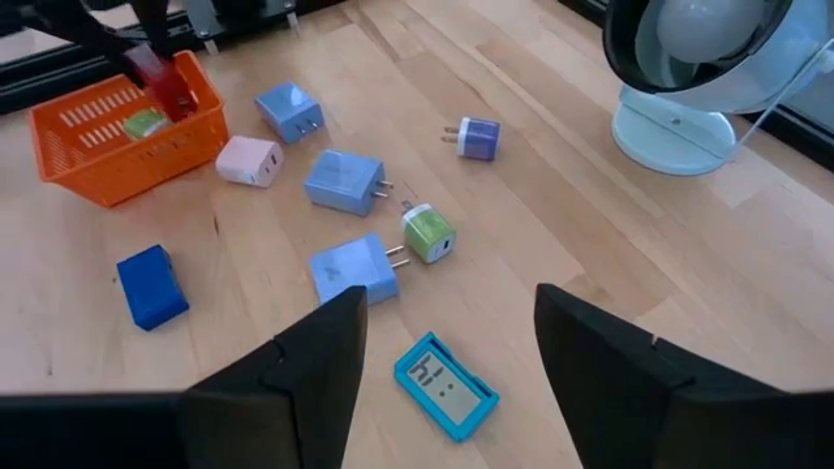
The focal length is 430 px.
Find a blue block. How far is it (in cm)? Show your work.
Position in the image: (154, 295)
Opposite edges: (126, 298), (174, 279)
Size in the image = √((174 − 126)² + (298 − 279)²) = 52 px
Real size ≈ 3.6 cm
Depth = focal length × real size ÷ size in the image = 430 × 3.6 ÷ 52 = 29.8 cm
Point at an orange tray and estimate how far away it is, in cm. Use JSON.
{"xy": [108, 167], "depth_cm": 35.5}
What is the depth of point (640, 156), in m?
0.375
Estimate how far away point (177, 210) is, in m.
0.383
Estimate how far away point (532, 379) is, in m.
0.279
